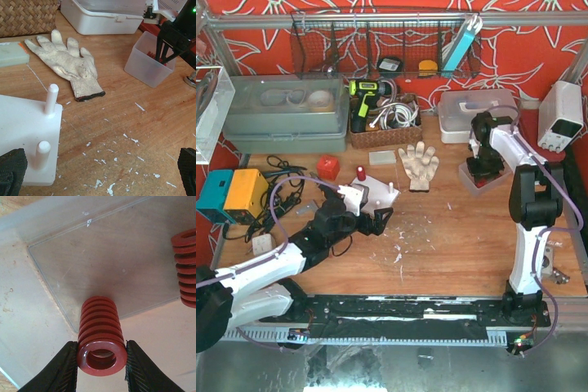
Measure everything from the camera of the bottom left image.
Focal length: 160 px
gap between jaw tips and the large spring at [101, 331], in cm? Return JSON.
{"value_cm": 1.1}
